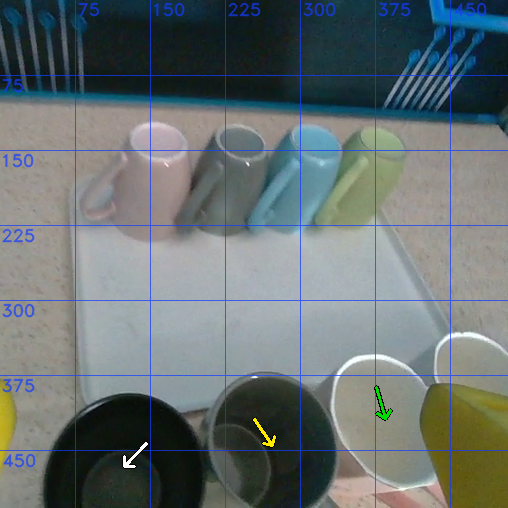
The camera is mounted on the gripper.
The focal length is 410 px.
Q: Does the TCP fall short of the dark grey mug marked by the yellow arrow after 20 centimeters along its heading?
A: no
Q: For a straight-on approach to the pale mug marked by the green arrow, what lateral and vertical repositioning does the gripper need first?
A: Move 12.3 centimeters to the right and 16.8 centimeters down.
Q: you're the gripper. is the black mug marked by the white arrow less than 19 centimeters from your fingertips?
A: no
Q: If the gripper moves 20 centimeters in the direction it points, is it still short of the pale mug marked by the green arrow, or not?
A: no
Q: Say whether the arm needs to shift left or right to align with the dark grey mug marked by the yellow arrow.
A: For the dark grey mug marked by the yellow arrow, it's right.
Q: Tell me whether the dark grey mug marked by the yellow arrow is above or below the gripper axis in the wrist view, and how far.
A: Go 20.7 centimeters down.
